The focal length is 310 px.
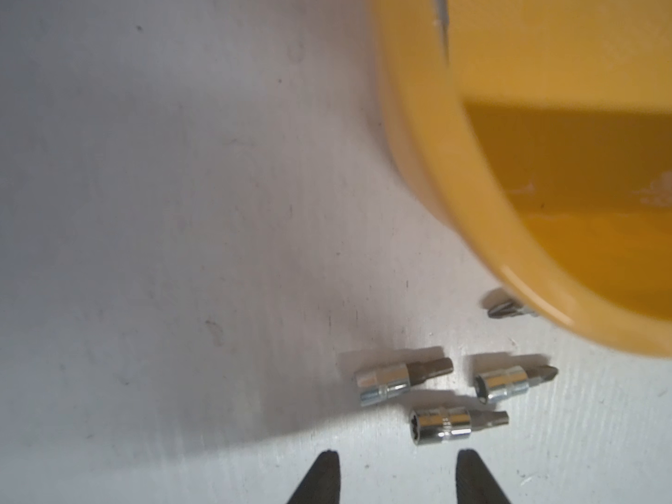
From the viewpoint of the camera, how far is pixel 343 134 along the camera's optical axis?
0.305ft

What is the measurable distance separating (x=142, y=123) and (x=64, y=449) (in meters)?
0.093

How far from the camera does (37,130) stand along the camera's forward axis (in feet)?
0.289

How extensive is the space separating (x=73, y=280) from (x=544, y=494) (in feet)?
0.624

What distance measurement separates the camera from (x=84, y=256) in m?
0.093

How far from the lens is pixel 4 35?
8.5 cm

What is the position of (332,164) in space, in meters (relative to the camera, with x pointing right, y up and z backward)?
(0.000, 0.024, -0.094)

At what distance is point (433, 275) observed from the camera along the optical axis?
0.335ft

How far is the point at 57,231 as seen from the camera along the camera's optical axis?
0.092 m

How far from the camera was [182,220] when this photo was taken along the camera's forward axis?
0.094 m

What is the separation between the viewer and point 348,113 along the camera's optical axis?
0.092 metres

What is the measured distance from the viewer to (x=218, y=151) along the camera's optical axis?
92 mm

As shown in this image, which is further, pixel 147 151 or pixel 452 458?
pixel 452 458

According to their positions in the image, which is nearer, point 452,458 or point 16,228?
point 16,228

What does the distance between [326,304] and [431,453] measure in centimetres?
7.0

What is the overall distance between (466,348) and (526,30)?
0.097 meters

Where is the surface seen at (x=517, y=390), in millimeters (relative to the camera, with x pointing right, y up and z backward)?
(66, -47, -104)

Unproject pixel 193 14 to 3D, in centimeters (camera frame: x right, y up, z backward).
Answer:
(-3.5, 5.5, -8.7)

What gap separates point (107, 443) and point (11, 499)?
0.030 metres

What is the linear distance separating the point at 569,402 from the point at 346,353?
98 mm
